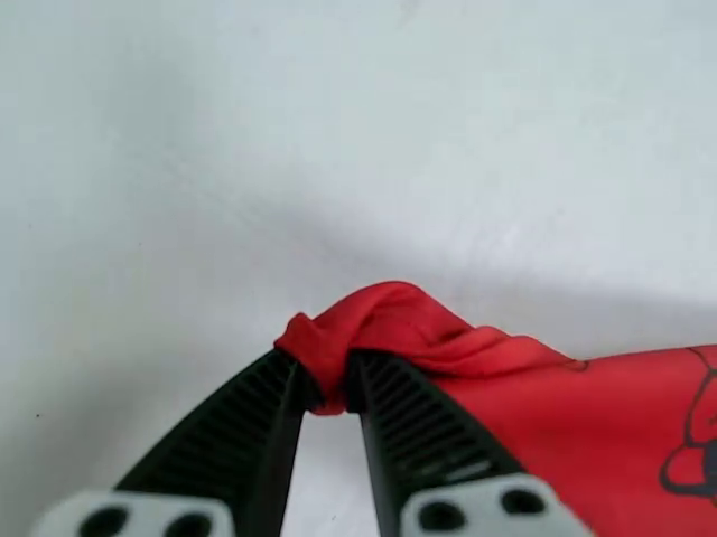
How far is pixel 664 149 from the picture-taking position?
0.789ft

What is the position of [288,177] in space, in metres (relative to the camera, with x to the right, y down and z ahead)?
(-0.032, -0.041, 0.229)

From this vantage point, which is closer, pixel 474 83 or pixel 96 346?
pixel 96 346

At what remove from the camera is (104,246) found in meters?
0.217

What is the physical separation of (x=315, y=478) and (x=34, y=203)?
16.8 centimetres

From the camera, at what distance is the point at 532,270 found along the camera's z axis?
221 millimetres

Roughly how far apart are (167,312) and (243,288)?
32mm

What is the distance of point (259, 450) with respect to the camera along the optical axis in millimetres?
92

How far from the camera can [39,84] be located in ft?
0.783

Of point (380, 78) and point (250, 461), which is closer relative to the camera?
point (250, 461)

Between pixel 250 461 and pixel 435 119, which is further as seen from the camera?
pixel 435 119

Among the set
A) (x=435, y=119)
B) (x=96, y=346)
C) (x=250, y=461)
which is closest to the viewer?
(x=250, y=461)

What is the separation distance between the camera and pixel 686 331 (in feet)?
0.709

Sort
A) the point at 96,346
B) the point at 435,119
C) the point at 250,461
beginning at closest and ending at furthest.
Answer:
1. the point at 250,461
2. the point at 96,346
3. the point at 435,119

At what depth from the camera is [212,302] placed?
211mm

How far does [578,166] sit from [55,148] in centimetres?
24.0

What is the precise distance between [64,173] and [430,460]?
213 millimetres

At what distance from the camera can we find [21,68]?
9.48 inches

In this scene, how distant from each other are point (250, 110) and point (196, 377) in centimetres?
12.4

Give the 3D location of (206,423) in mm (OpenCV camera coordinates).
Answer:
(-29, 30, 97)

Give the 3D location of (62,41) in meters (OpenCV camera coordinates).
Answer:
(-0.144, -0.109, 0.246)

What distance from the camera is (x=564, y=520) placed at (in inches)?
2.77

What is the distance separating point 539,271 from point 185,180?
0.530ft
